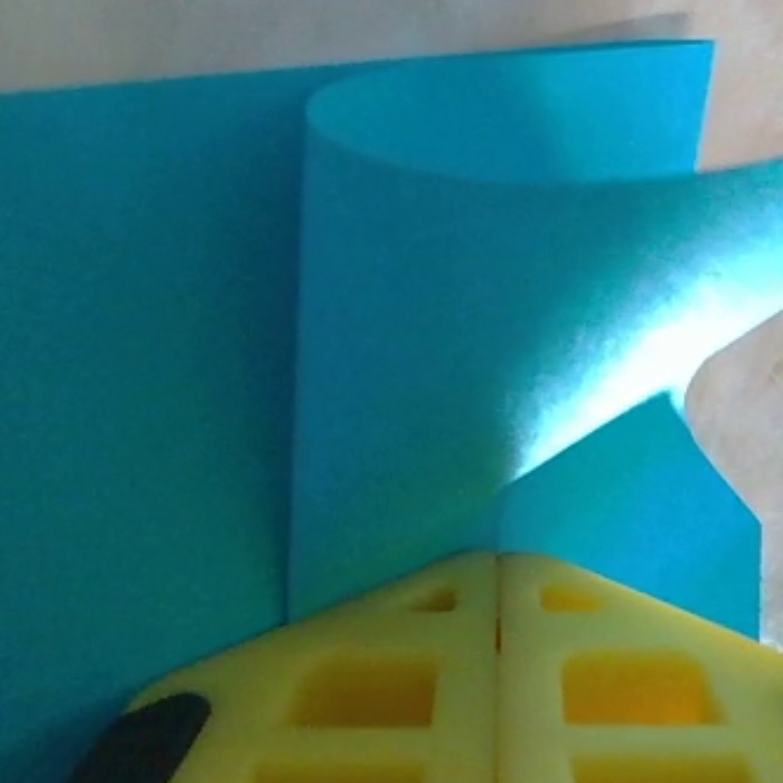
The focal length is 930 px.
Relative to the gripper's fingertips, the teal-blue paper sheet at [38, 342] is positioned three centimetres to the left, four centimetres up and two centimetres back.
